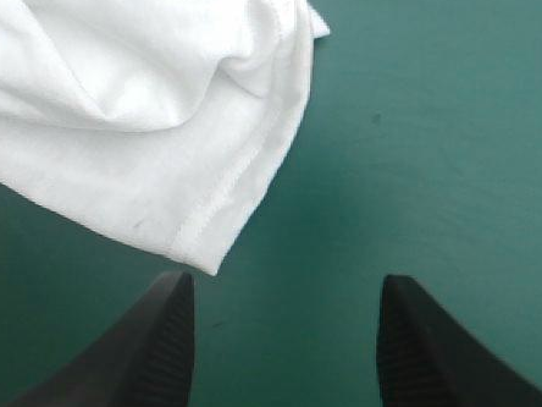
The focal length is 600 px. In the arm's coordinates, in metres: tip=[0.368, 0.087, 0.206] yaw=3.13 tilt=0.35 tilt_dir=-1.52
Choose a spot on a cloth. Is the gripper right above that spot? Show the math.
Cloth: at (114, 64)
Where the gripper would land: (288, 234)
Offset right in the image ≈ -0.070 m
Offset up in the image ≈ 0.065 m
Image right, in the arm's axes = (cos(yaw), sin(yaw)) = (cos(3.13), sin(3.13)) = (-1.000, 0.012)
Image up, in the arm's axes = (-sin(yaw), cos(yaw)) = (-0.012, -1.000)
Move = offset right × image right + offset up × image up = -0.070 × (-1.000, 0.012) + 0.065 × (-0.012, -1.000) = (0.069, -0.066) m
Target = tip + move = (0.368, 0.087) + (0.069, -0.066) = (0.437, 0.021) m
Length of the move = √(0.069² + (-0.066)²) = 0.095 m
Lined up (within 0.02 m)? 0.095 ≥ 0.02, so no
